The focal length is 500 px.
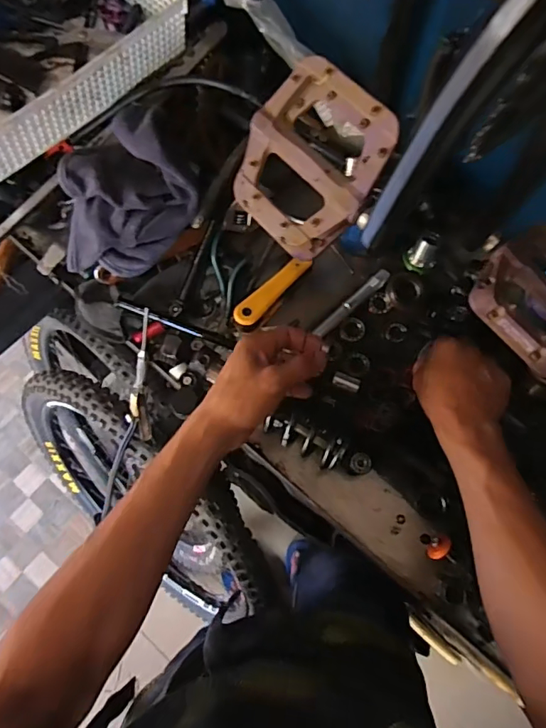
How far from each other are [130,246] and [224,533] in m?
0.47

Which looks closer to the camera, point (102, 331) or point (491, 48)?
point (491, 48)

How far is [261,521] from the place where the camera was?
136.6 centimetres

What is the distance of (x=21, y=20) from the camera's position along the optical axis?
595 millimetres

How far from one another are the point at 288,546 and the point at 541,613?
3.337 feet

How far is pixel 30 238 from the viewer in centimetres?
67.2

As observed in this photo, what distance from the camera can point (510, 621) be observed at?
39.9 centimetres

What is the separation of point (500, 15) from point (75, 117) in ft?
1.73

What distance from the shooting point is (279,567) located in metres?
1.34

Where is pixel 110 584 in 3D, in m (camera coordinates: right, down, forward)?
(-0.122, 0.166, 0.392)

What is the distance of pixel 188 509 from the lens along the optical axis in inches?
17.25

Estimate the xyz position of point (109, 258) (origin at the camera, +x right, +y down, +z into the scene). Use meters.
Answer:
(-0.188, -0.123, 0.582)

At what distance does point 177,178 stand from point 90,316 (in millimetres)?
195

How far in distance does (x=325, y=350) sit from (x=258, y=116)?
22.5cm

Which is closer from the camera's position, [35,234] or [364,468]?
[364,468]

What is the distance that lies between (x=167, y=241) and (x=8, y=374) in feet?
3.73

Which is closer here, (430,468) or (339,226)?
(339,226)

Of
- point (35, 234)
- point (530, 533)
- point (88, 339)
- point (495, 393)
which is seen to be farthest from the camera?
point (88, 339)

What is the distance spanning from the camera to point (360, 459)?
21.82 inches

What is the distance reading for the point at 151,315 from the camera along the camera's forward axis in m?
0.60

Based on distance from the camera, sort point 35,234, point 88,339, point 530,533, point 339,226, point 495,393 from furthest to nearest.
point 88,339 > point 35,234 > point 495,393 > point 530,533 > point 339,226

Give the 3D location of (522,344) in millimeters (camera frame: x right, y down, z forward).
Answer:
(175, -14, 349)

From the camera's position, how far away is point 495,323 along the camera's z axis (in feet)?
1.16
